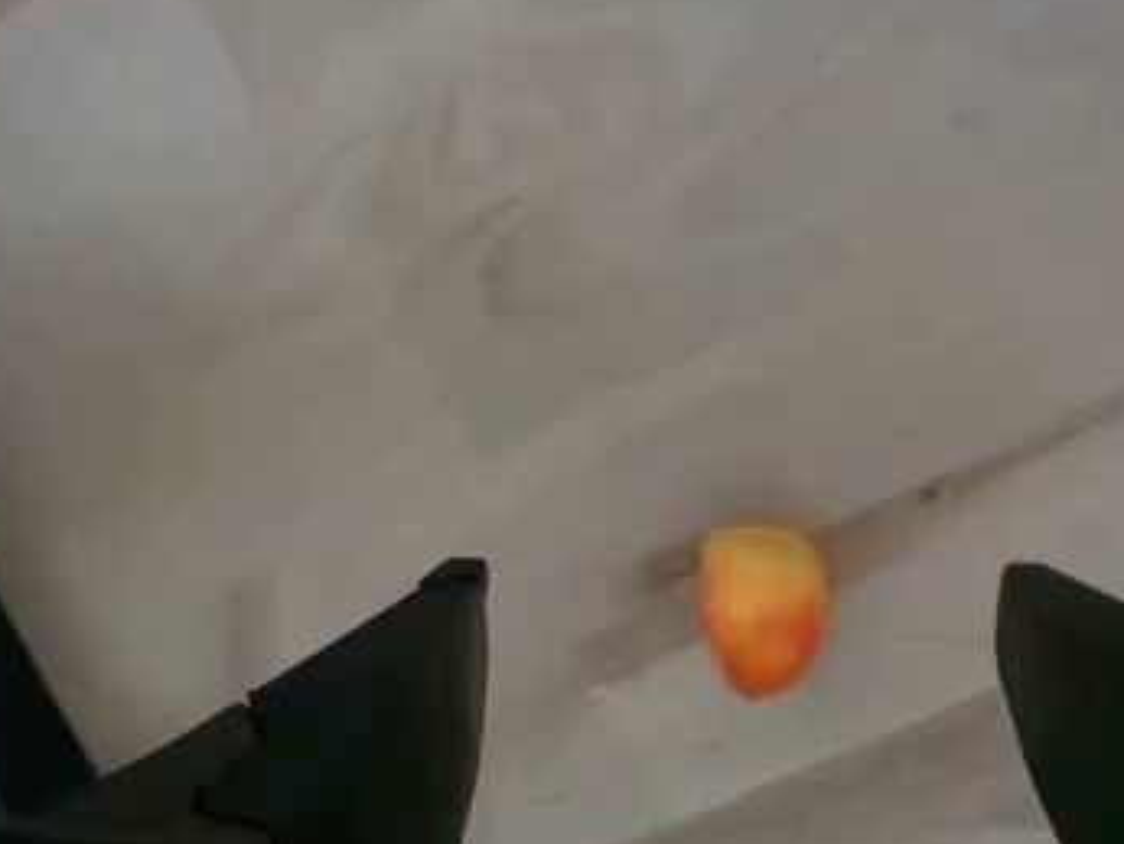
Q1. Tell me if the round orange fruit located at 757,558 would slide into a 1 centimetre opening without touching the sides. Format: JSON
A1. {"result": false}

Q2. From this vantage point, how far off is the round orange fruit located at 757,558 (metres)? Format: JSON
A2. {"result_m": 0.216}

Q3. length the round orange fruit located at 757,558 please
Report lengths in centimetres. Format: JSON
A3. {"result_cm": 3.7}

